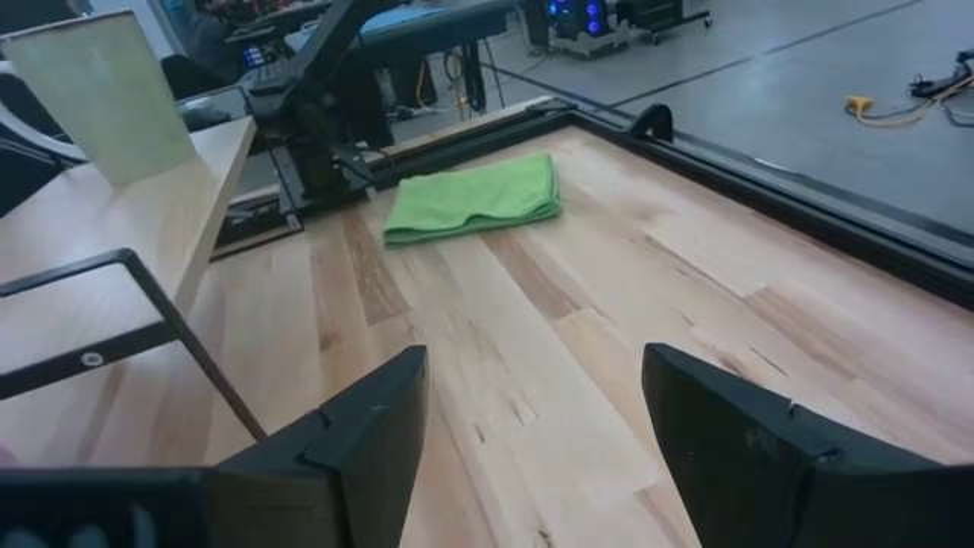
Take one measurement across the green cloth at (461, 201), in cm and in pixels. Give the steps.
Real span ≈ 18.9 cm
Endpoints: (391, 215), (557, 184)
Span in the image = √((557 - 391)² + (215 - 184)²) = 169 px
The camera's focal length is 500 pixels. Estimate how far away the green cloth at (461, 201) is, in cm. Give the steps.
Depth = focal length · real span / span in the image = 500 · 18.9 / 169 = 55.9 cm
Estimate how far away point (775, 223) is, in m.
0.426
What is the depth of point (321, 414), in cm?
7.3
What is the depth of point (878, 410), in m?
0.267
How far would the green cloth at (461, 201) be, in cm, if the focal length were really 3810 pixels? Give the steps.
Depth = focal length · real span / span in the image = 3810 · 18.9 / 169 = 426.1 cm
